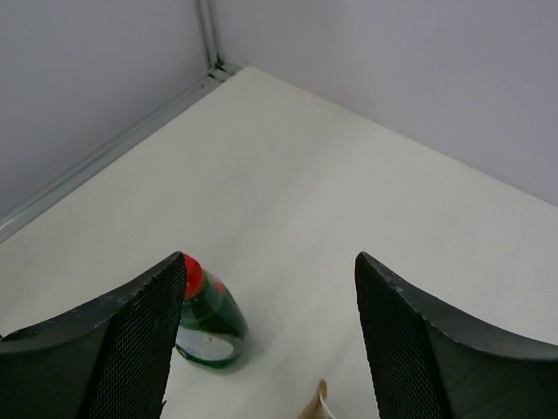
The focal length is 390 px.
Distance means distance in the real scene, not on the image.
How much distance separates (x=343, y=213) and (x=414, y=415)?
483mm

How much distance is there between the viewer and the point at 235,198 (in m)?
0.585

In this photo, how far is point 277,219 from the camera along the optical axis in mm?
560

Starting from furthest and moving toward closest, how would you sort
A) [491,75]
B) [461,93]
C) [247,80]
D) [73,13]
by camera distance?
[247,80]
[73,13]
[461,93]
[491,75]

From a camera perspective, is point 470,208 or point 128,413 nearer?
point 128,413

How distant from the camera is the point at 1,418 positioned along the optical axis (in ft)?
0.176

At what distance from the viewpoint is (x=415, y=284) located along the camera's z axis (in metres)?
0.495

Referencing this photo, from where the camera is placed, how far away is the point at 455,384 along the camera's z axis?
6.6 centimetres

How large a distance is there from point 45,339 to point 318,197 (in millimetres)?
523

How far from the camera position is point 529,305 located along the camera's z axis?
47.3 cm

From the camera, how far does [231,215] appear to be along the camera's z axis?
567mm

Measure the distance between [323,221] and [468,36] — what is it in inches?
11.83

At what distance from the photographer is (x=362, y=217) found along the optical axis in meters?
0.558

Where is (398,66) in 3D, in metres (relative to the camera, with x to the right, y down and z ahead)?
(0.177, -0.212, 0.575)

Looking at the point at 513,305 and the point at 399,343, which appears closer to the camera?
the point at 399,343

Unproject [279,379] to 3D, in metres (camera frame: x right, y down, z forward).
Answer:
(0.001, 0.187, 0.431)

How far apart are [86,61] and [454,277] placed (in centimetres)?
64.1

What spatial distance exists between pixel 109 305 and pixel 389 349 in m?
0.072

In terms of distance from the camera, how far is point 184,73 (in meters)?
0.802

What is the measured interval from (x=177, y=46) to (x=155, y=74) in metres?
0.070

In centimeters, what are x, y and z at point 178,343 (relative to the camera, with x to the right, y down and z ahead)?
(-10.4, 13.9, 40.6)

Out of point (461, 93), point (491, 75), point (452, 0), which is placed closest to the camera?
point (452, 0)

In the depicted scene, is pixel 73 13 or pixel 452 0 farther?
pixel 73 13
